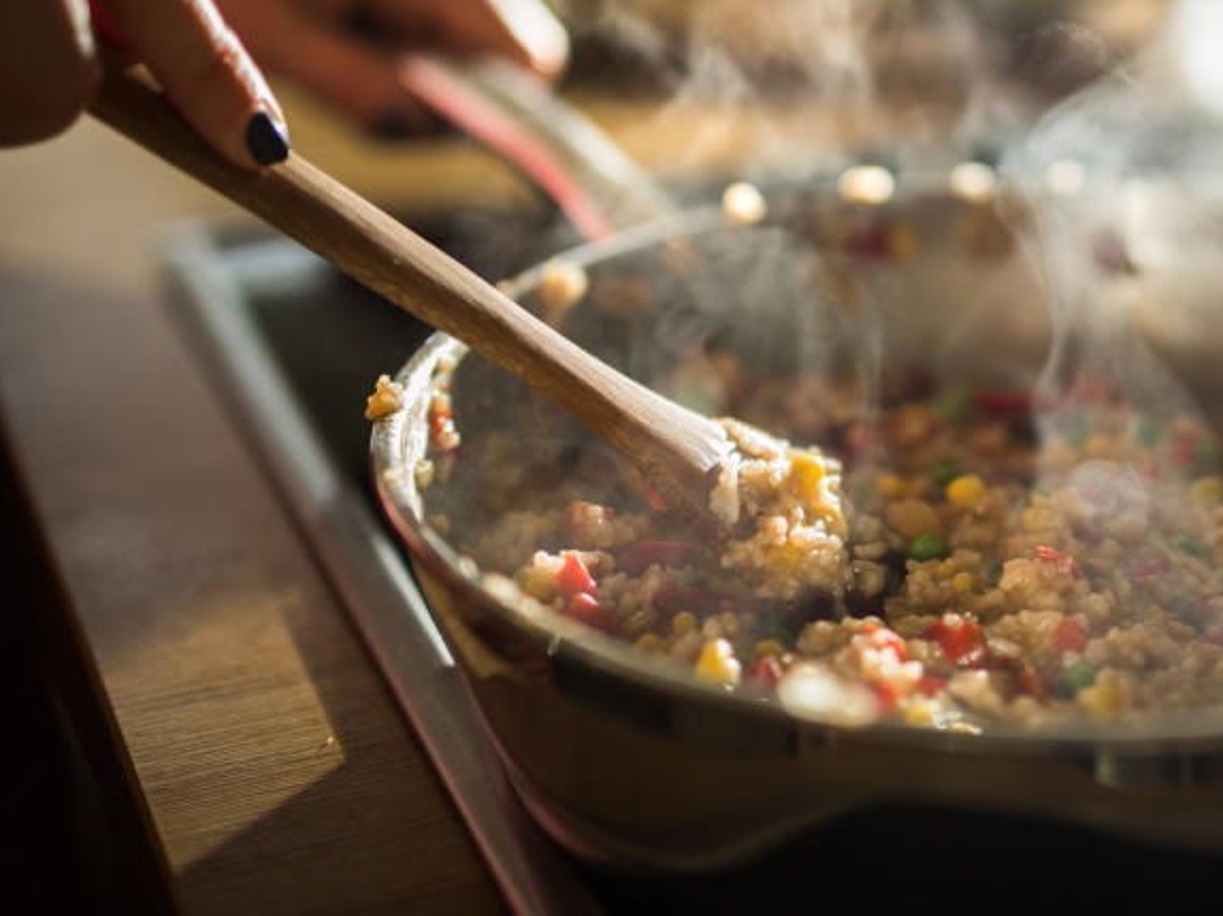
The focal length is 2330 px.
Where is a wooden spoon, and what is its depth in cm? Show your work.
Position in the image: (442, 295)
Opposite edges: (103, 84), (716, 473)
Size in the image = sqrt((716 - 103)^2 + (473 - 84)^2) = 726 px
Real size ≈ 13.1 cm
Distance = focal length * real size / size in the image = 2330 * 13.1 / 726 = 42.0 cm
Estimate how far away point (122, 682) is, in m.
0.455
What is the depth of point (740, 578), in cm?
43.9
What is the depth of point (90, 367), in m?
0.602
